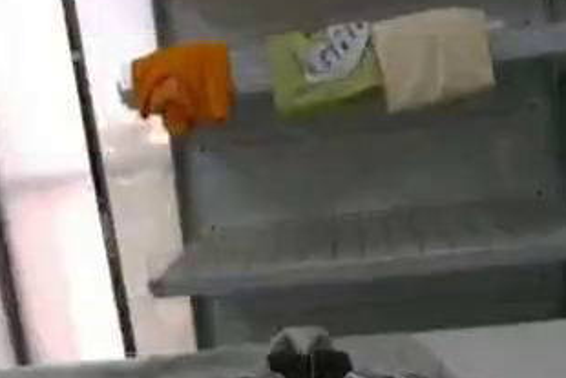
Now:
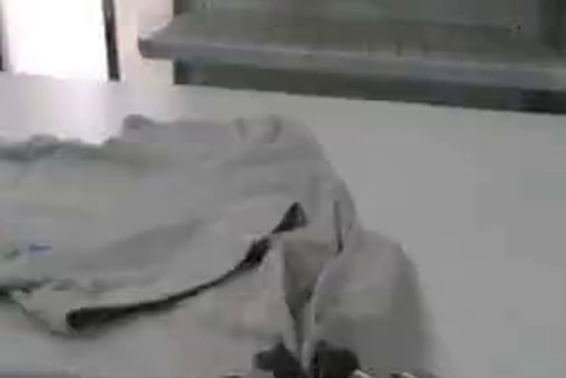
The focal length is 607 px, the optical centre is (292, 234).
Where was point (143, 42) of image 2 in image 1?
[154, 283]
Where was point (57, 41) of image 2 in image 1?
[72, 284]
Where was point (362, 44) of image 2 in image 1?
[382, 243]
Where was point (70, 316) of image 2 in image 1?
out of view
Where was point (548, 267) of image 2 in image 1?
out of view
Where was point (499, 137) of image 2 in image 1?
out of view
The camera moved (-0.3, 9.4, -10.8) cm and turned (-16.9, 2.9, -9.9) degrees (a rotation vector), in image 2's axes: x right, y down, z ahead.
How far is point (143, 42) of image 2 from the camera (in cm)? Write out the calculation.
In image 1: (154, 283)
Lens distortion: small
Corrected for the turn = (154, 283) rotated by (16.9, -2.9, 9.9) degrees = (126, 74)
Shift in y = 74 - 42 = 32 px
Pixels from centre = 74 - 234 = -160 px
Depth = (focal length * move down - pixels from centre * move ahead) / shift = (607 * 9.4 - (-160) * (-10.8)) / 32 = (5705.8 - 1728) / 32 = 3977.8 / 32 = 124.3 cm
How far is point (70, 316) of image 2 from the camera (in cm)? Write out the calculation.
In image 1: out of view, so can't triangulate
Depth: about 28.5 cm
